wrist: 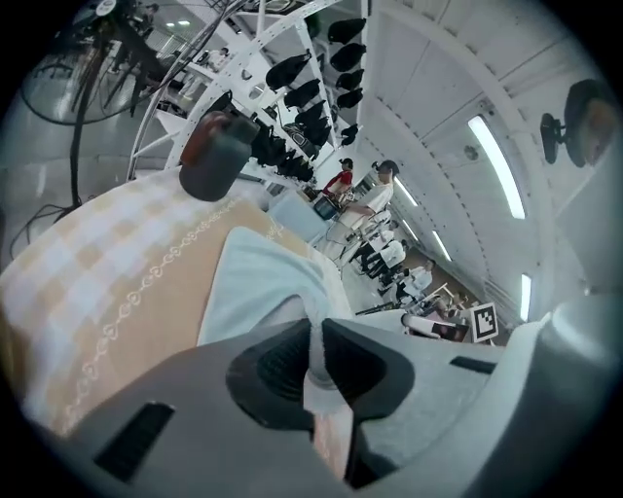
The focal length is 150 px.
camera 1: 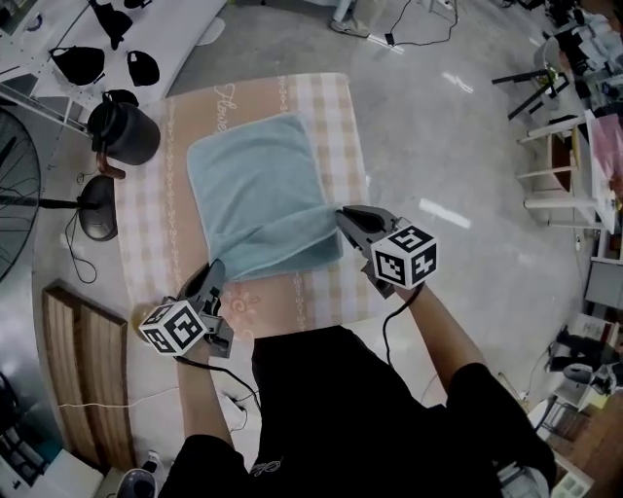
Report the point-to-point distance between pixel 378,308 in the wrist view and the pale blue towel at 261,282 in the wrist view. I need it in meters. About 2.284 m
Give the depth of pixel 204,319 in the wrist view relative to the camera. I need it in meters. About 0.166 m
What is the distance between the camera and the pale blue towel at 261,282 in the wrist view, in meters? About 0.300 m
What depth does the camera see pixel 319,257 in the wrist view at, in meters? About 0.620 m
